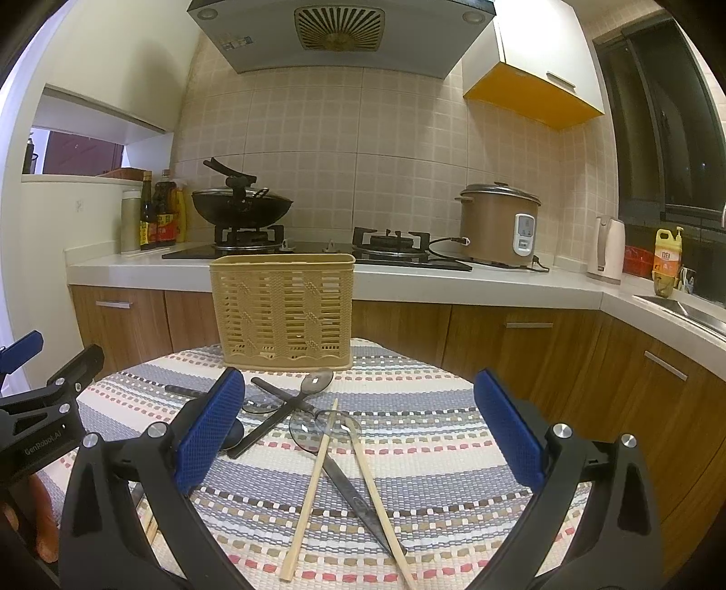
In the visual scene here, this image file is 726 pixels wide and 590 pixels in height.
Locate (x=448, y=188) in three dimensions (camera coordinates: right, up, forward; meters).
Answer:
(0.351, 0.429, 1.023)

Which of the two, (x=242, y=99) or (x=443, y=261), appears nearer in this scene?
(x=443, y=261)

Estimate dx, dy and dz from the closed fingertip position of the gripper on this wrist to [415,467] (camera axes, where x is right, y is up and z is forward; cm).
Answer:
(4.6, -11.4, 8.0)

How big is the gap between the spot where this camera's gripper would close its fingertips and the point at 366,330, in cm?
40.5

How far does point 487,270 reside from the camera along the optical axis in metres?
0.623

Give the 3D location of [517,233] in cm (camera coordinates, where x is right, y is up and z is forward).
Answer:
(45.4, 17.8, 70.7)

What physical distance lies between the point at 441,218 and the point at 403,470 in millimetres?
1004

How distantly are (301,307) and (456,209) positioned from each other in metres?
0.917

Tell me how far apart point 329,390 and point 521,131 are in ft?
4.319

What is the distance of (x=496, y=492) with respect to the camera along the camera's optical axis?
6.66 inches

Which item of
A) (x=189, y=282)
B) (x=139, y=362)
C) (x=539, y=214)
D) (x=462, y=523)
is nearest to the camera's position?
(x=462, y=523)

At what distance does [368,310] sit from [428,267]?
166mm

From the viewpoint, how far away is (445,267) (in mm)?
584

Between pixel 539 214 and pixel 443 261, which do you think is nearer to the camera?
pixel 443 261

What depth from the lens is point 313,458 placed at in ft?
0.716

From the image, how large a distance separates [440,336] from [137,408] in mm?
535

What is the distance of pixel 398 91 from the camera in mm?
909

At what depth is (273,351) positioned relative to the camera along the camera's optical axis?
350 millimetres

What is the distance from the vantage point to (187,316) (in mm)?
508

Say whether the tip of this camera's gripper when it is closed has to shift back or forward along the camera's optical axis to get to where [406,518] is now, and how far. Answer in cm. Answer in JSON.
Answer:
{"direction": "forward", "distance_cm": 2.7}

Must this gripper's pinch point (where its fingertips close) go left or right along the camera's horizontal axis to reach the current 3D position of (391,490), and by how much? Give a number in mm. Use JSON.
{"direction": "right", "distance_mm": 24}

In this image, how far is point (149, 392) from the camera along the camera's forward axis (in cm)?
26.8

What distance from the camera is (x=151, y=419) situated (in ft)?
0.736

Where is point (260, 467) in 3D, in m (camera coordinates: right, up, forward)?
(-0.088, -0.150, 0.199)

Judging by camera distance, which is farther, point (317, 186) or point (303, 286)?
point (317, 186)

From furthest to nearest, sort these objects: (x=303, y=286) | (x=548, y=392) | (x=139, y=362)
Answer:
1. (x=548, y=392)
2. (x=139, y=362)
3. (x=303, y=286)

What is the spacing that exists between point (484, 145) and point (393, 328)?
0.945 m
